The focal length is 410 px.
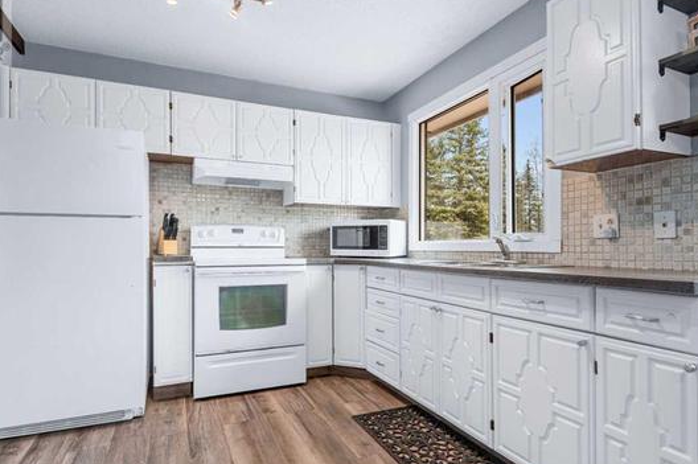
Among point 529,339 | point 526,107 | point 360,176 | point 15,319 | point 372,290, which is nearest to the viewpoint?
point 529,339

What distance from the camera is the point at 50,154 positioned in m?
2.27

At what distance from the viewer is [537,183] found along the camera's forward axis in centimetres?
254

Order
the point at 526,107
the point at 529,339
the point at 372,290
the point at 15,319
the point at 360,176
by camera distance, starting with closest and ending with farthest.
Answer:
1. the point at 529,339
2. the point at 15,319
3. the point at 526,107
4. the point at 372,290
5. the point at 360,176

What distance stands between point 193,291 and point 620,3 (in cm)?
287

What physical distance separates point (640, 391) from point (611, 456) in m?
0.28

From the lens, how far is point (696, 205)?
1727 mm

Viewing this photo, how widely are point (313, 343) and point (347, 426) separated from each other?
0.96 m

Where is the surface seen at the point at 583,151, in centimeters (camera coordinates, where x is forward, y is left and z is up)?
(188, -105, 36)

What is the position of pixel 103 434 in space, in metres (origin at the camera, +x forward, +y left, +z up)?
(2.29, 1.40, -1.15)

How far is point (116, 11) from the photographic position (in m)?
2.57

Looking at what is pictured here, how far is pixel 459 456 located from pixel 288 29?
2809 mm

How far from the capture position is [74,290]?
2.32 metres

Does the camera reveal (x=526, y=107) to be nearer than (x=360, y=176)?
Yes

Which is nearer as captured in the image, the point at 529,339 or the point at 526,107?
the point at 529,339

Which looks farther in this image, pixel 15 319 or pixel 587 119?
pixel 15 319

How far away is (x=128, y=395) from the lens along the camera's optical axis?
2442mm

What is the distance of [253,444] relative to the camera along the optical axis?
2181 millimetres

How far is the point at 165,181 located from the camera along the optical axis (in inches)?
132

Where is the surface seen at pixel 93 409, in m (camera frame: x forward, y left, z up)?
(2.35, 1.50, -1.04)

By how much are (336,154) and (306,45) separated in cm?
97

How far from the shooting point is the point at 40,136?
88.6 inches

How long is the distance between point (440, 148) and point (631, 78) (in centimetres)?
189
